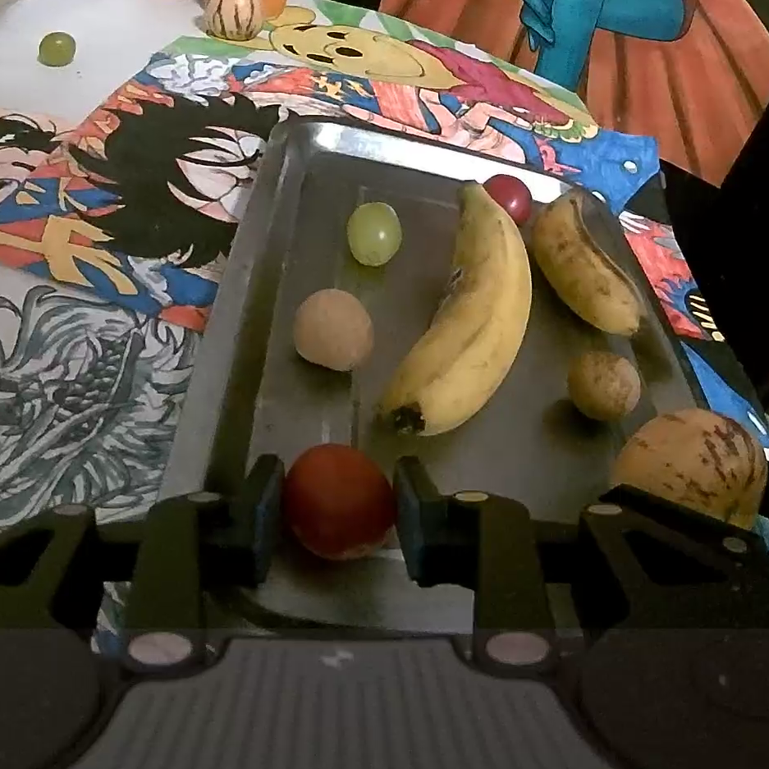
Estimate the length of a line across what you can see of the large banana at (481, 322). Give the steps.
Real size ≈ 3.2 cm
Endpoints: (439, 306), (523, 339)
Size in pixels = √((523 - 439)² + (339 - 306)²) = 90 px
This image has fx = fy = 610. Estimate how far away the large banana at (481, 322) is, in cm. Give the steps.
Distance = focal length × real size / size in pixels = 610 × 3.2 / 90 = 21.7 cm
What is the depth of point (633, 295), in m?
0.24
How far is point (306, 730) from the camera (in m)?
0.05
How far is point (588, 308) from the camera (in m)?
0.25
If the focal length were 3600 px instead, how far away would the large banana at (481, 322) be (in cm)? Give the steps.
Distance = focal length × real size / size in pixels = 3600 × 3.2 / 90 = 128.0 cm
